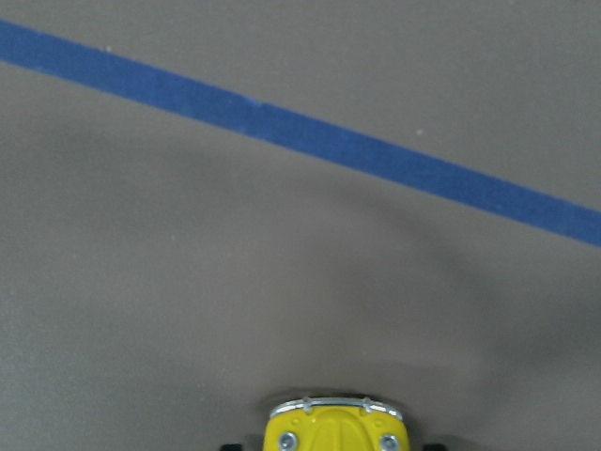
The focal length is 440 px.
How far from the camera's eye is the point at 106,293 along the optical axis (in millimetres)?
136

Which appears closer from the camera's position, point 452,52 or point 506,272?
point 452,52

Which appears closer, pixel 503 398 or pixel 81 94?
pixel 81 94

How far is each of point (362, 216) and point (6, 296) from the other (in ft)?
0.373

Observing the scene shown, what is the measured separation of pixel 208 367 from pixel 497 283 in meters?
0.098

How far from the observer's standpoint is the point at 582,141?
121 millimetres

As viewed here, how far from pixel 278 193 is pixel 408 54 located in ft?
0.166

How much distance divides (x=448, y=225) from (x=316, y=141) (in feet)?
0.153

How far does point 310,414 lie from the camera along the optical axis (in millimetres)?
141

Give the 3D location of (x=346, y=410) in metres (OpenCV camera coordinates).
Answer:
(0.015, 0.060, 0.142)

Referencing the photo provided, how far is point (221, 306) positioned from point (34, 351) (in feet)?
0.213

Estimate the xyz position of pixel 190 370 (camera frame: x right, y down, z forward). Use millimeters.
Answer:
(-37, 48, 146)

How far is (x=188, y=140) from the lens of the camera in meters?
0.120

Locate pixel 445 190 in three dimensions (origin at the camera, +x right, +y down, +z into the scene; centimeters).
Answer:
(4.2, -1.1, 12.6)

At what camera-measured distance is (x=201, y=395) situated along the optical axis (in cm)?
15.0

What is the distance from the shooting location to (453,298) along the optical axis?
138 mm

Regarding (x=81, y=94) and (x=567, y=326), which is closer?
(x=81, y=94)

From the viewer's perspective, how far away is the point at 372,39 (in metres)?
0.112

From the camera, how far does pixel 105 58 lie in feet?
0.370

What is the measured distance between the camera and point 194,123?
0.119 meters

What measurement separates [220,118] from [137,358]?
0.084 metres
